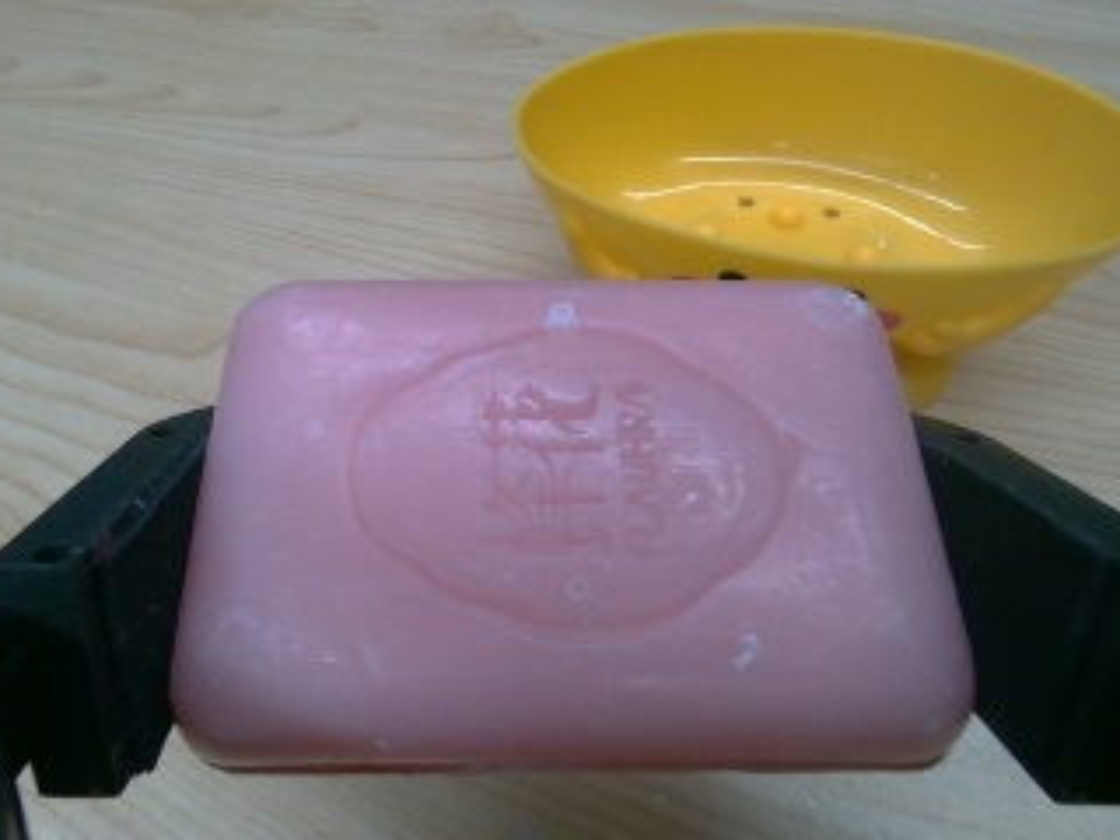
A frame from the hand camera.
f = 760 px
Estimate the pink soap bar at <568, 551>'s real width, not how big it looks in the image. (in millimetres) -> roughly 47 millimetres
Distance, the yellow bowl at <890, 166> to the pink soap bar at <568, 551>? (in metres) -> roughly 0.160 metres
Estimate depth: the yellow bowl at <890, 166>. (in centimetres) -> roughly 18.1 centimetres
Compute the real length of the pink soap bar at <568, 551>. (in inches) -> roughly 2.8 inches
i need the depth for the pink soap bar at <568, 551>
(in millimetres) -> roughly 70 millimetres
